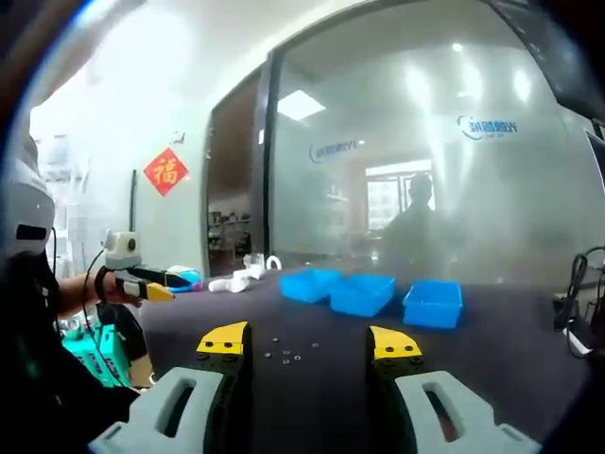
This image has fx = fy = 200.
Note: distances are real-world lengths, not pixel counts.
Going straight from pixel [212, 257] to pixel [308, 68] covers 1.71 metres.
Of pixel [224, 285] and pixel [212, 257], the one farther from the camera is pixel [212, 257].
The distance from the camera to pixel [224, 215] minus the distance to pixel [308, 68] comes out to 0.70 metres.
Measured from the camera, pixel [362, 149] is 0.72 metres away.
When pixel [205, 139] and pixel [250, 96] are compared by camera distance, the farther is pixel [205, 139].
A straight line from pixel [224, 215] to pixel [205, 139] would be 0.84 metres long.
